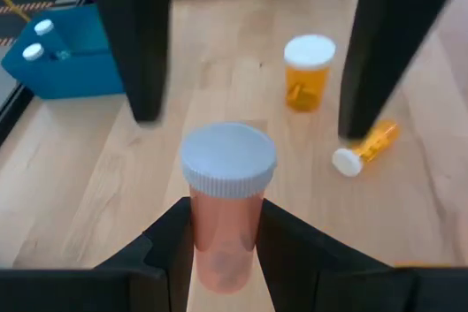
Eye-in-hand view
Q1. I'm curious how wide the white cap is.
Options: 37 millimetres | 55 millimetres | 81 millimetres | 25 millimetres
A1. 25 millimetres

Q2. please estimate depth for the pale orange medicine bottle
Options: 13 millimetres | 87 millimetres | 25 millimetres | 46 millimetres
A2. 87 millimetres

